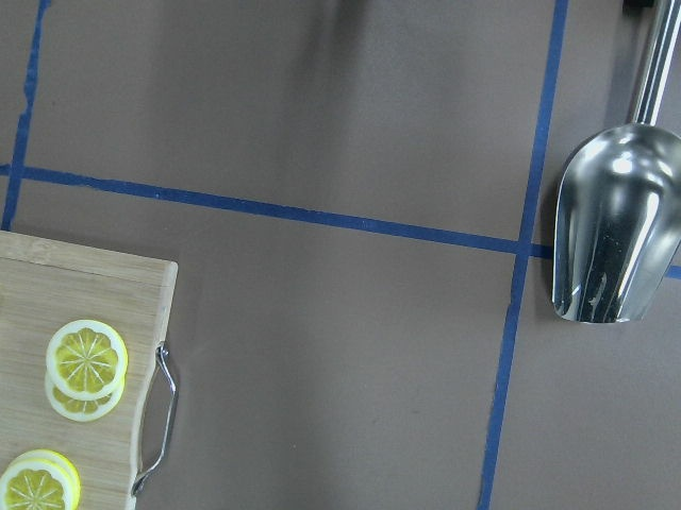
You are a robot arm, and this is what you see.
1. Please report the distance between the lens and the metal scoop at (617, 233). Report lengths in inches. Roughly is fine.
Approx. 14 in.
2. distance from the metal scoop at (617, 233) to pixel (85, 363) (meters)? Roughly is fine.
Approx. 0.40 m.
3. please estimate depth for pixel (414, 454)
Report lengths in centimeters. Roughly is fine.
Approx. 38 cm.
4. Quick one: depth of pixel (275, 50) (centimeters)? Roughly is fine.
Approx. 39 cm.
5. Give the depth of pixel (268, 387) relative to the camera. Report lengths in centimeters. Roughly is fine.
Approx. 38 cm.
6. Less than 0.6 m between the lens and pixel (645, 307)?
Yes.
